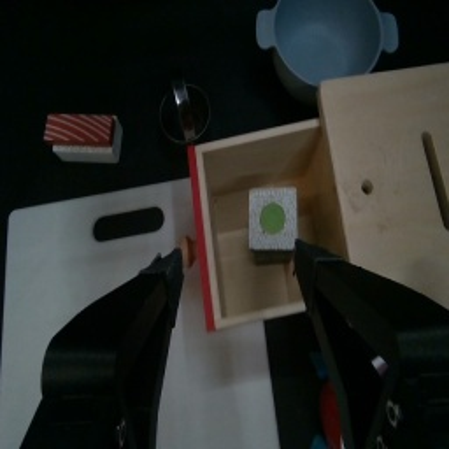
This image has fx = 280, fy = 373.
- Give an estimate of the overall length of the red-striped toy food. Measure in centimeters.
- I'd say 8.0cm.
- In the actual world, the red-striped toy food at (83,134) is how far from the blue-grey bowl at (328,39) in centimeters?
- Close to 30.8cm.
